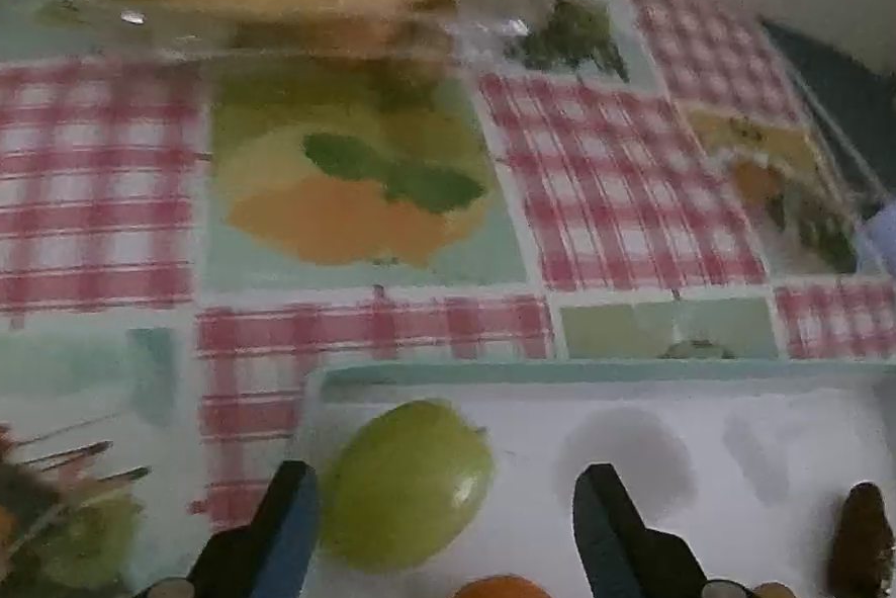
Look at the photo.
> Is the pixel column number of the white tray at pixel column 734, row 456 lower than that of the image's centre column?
No
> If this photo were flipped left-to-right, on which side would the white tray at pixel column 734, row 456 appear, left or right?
Left
